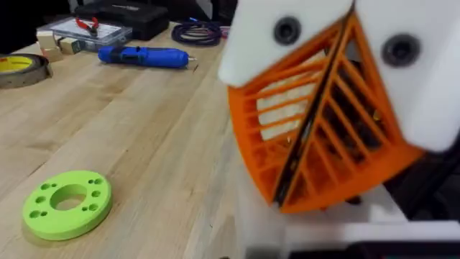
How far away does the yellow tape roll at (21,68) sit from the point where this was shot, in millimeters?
approx. 533 millimeters

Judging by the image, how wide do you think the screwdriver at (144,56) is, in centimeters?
approx. 4.3 centimeters

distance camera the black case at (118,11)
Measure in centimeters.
approx. 76.3 centimeters

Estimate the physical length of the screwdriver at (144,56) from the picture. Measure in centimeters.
approx. 20.6 centimeters

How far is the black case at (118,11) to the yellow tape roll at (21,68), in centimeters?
approx. 33.6 centimeters

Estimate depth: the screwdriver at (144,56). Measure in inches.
approx. 23.7 inches

